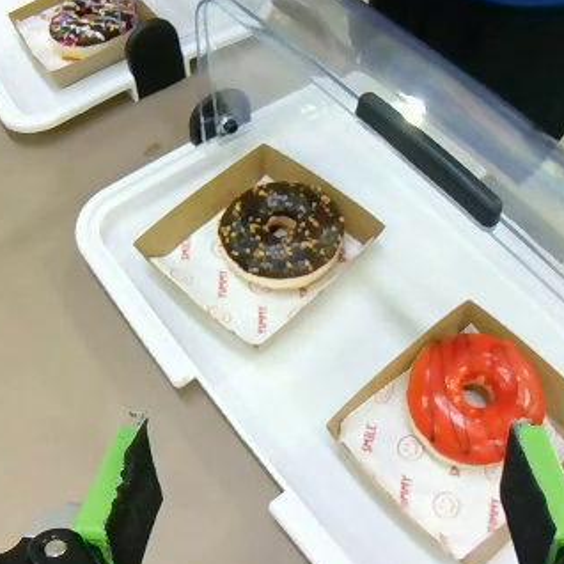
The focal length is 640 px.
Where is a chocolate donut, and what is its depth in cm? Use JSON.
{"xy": [282, 229], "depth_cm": 47.9}
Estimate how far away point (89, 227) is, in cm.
47.5
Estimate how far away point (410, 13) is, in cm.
78.9
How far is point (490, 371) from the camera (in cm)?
40.7
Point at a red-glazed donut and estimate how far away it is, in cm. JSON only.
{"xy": [467, 433], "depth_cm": 38.6}
